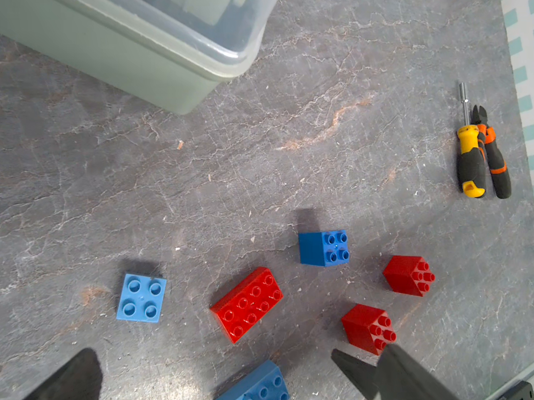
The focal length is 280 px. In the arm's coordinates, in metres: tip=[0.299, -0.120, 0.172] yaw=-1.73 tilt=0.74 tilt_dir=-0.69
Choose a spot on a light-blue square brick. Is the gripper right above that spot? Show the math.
Light-blue square brick: pixel (142, 298)
Where the gripper would land: (161, 302)
Error right in the image ~ -0.014 m
Error up in the image ~ 0.004 m
Image right, in the arm's axes = (cos(yaw), sin(yaw)) = (cos(-1.73), sin(-1.73)) = (-0.159, -0.987)
Image up, in the arm's axes = (-sin(yaw), cos(yaw)) = (0.987, -0.159)
Move = error right * image right + error up * image up = -0.014 * (-0.159, -0.987) + 0.004 * (0.987, -0.159) = (0.006, 0.013) m
Target = tip + move = (0.299, -0.120) + (0.006, 0.013) = (0.305, -0.107) m
Distance to move = sqrt(0.006**2 + 0.013**2) = 0.014 m
Lined up (within 0.02 m)? 0.014 < 0.02, so yes
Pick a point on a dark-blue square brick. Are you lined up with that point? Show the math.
Dark-blue square brick: pixel (324, 248)
Where the gripper would land: (161, 302)
Error right in the image ~ 0.154 m
Error up in the image ~ 0.041 m
Image right, in the arm's axes = (cos(yaw), sin(yaw)) = (cos(-1.73), sin(-1.73)) = (-0.159, -0.987)
Image up, in the arm's axes = (-sin(yaw), cos(yaw)) = (0.987, -0.159)
Move = error right * image right + error up * image up = 0.154 * (-0.159, -0.987) + 0.041 * (0.987, -0.159) = (0.016, -0.159) m
Target = tip + move = (0.299, -0.120) + (0.016, -0.159) = (0.315, -0.279) m
Distance to move = sqrt(0.016**2 + (-0.159)**2) = 0.160 m
Lined up (within 0.02 m)? 0.160 >= 0.02, so no
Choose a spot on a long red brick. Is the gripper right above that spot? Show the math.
Long red brick: pixel (247, 304)
Where the gripper would land: (161, 302)
Error right in the image ~ 0.078 m
Error up in the image ~ -0.007 m
Image right, in the arm's axes = (cos(yaw), sin(yaw)) = (cos(-1.73), sin(-1.73)) = (-0.159, -0.987)
Image up, in the arm's axes = (-sin(yaw), cos(yaw)) = (0.987, -0.159)
Move = error right * image right + error up * image up = 0.078 * (-0.159, -0.987) + (-0.007) * (0.987, -0.159) = (-0.019, -0.076) m
Target = tip + move = (0.299, -0.120) + (-0.019, -0.076) = (0.280, -0.196) m
Distance to move = sqrt((-0.019)**2 + (-0.076)**2) = 0.078 m
Lined up (within 0.02 m)? 0.078 >= 0.02, so no
